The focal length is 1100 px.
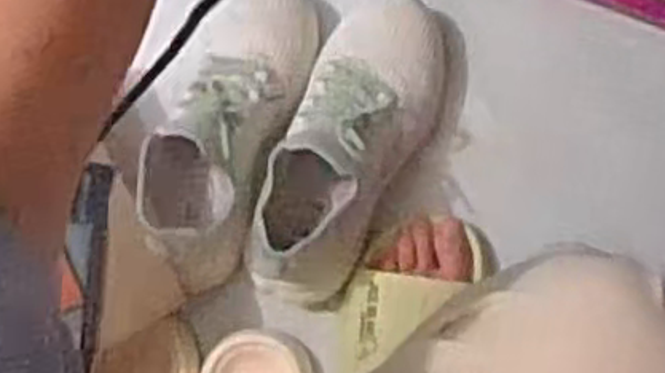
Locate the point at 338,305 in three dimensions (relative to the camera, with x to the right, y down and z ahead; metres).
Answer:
(0.005, 0.095, 0.884)

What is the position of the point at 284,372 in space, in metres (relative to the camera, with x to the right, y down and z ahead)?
(-0.038, 0.149, 0.885)

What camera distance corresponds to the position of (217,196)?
34.09 inches

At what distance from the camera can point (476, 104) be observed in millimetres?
989

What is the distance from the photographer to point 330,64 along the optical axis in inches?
33.19

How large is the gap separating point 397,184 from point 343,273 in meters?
0.084

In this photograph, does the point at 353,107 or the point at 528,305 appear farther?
the point at 353,107

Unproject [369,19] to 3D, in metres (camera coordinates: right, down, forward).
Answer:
(0.029, -0.132, 0.869)

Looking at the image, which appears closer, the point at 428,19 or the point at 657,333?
the point at 657,333

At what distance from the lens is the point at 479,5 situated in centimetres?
95.3

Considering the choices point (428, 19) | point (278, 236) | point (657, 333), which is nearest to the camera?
point (657, 333)

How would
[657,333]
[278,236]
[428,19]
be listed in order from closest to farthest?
[657,333]
[278,236]
[428,19]

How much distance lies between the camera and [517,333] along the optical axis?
44.0cm

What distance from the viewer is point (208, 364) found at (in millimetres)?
888

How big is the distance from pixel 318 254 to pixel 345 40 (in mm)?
172

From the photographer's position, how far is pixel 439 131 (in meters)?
0.887

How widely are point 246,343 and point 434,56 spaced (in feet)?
0.900

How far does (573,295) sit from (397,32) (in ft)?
1.505

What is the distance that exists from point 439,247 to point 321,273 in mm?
96

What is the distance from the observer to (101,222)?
2.682 feet

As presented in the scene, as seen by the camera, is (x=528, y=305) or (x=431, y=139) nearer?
(x=528, y=305)

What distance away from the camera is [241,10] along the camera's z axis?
862 millimetres

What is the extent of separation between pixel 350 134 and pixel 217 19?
0.493 ft
